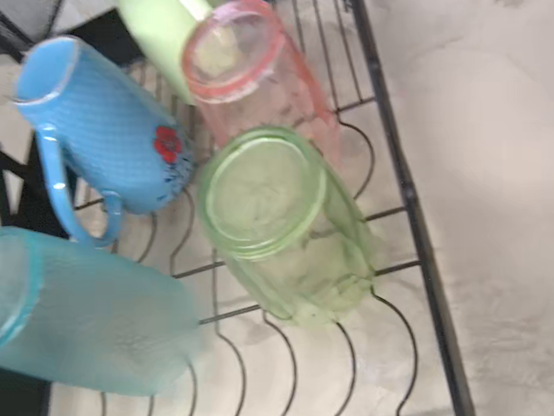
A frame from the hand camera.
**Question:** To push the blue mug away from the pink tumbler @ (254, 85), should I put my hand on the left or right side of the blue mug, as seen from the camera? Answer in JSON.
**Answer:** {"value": "right"}

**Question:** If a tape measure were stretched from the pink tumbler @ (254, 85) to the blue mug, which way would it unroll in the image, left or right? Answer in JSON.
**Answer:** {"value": "left"}

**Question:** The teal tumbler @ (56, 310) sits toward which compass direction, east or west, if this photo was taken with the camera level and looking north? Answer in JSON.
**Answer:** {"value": "west"}

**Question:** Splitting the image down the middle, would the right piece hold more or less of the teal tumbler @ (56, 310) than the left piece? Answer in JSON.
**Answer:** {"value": "less"}

